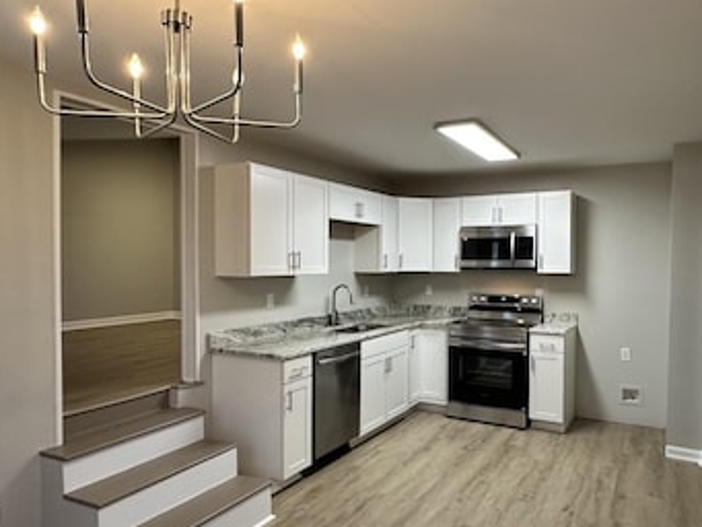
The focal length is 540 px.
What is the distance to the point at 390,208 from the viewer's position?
5681 millimetres

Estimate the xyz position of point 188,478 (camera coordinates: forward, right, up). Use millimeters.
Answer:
(3172, -924, -1241)

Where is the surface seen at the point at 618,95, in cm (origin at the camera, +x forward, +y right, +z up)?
(305, 154, 96)

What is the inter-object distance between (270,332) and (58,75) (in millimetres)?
2336

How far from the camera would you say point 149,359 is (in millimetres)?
4718

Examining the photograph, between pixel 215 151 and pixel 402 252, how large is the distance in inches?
95.1

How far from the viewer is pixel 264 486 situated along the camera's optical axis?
330 cm

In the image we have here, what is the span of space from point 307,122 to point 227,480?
2399 millimetres

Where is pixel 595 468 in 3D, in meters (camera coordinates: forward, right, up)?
(3.98, 1.87, -1.55)

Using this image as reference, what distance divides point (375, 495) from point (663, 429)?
301cm

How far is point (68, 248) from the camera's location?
5178 millimetres

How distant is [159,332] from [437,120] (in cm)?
336

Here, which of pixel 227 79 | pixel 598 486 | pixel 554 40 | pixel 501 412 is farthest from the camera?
pixel 501 412

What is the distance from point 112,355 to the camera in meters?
4.82

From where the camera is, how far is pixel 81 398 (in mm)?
3605

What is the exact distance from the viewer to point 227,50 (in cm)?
257

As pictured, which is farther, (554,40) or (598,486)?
(598,486)

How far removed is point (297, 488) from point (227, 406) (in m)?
0.76

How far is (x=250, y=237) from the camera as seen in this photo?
12.7 feet

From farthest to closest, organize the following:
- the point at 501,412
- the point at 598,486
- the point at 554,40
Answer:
the point at 501,412, the point at 598,486, the point at 554,40

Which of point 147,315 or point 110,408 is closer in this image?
point 110,408

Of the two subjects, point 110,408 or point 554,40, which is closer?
point 554,40

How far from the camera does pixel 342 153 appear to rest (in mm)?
4894
